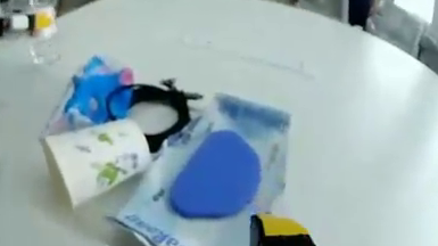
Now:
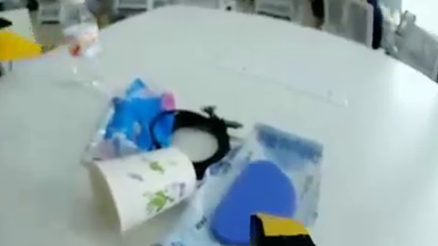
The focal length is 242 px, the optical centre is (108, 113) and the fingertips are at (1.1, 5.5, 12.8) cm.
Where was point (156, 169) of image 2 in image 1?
[105, 140]
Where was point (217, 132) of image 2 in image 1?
[178, 105]
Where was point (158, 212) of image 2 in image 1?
[112, 185]
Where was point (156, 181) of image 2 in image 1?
[105, 152]
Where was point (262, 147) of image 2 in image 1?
[223, 117]
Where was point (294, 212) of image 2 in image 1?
[259, 183]
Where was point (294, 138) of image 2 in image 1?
[258, 107]
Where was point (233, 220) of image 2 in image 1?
[193, 192]
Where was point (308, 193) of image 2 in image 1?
[275, 162]
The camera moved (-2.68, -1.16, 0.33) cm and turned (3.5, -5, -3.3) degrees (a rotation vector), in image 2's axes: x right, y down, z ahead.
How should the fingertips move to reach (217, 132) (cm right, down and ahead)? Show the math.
Match in image 1: (178, 105)
Lens distortion: too large to triangulate
Depth ~ 28.5 cm
Right of the camera ~ 14.0 cm
Down from the camera ~ 2.4 cm
Offset = (right, down, depth) - fingertips = (14.0, 2.4, 28.5) - (1.1, 5.5, 12.8) = (12.9, -3.1, 15.7) cm
Between the fingers? no
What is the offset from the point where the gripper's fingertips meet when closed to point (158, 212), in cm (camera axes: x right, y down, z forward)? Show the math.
Match in image 1: (112, 185)
Lens distortion: too large to triangulate
Depth ~ 19.2 cm
Right of the camera ~ 4.3 cm
Down from the camera ~ 8.5 cm
Offset = (right, down, depth) - fingertips = (4.3, 8.5, 19.2) - (1.1, 5.5, 12.8) = (3.2, 3.0, 6.4) cm
Between the fingers? no
